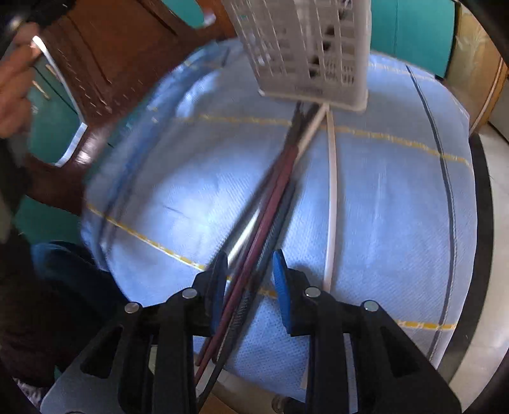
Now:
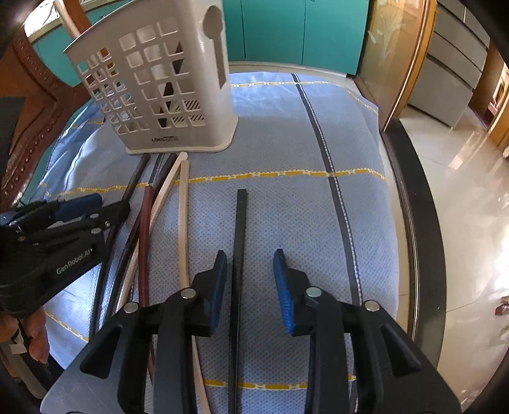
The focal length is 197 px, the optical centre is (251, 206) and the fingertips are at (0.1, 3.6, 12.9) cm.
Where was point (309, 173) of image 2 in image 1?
[427, 149]
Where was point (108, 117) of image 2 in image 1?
[253, 56]
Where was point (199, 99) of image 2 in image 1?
[356, 61]
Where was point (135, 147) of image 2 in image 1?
[270, 91]
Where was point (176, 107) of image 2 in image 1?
[331, 64]
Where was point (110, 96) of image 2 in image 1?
[263, 37]
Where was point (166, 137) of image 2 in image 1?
[311, 87]
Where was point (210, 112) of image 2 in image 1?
[361, 75]
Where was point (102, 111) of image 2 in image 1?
[242, 51]
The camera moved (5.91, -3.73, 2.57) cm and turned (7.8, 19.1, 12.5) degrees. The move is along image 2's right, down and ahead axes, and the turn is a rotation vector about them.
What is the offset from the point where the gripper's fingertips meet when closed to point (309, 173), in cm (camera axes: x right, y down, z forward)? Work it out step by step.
Match in image 1: (427, 149)
Lens distortion: too large to triangulate
Estimated depth ≈ 15.8 cm
Right of the camera ≈ 4.9 cm
Down from the camera ≈ -2.8 cm
Offset = (right, down, depth) − fingertips = (4.9, -2.8, 15.8) − (0.1, 3.6, 12.9) = (4.8, -6.4, 2.9) cm
Between the fingers? no
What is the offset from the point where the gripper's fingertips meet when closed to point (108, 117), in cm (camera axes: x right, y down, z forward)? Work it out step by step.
Match in image 1: (253, 56)
Lens distortion: too large to triangulate
Estimated depth ≈ 14.8 cm
Right of the camera ≈ -14.9 cm
Down from the camera ≈ -9.3 cm
Offset = (right, down, depth) − fingertips = (-14.9, -9.3, 14.8) − (0.1, 3.6, 12.9) = (-15.0, -12.9, 1.9) cm
Between the fingers? no
